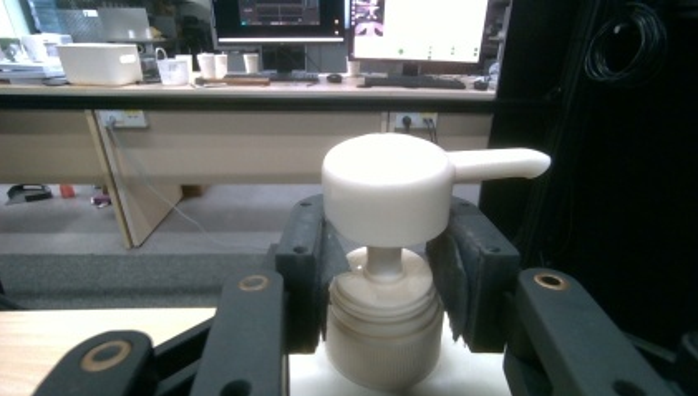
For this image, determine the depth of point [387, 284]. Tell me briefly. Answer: Looks like 8.9 centimeters.
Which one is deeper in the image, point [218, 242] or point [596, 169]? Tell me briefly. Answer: Probably point [218, 242].
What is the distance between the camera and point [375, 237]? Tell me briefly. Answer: Estimated at 7.9 centimeters.
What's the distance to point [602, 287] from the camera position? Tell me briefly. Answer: Maybe 112.8 centimeters.
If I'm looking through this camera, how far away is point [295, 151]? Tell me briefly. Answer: Point [295, 151] sits about 147.5 centimeters away.
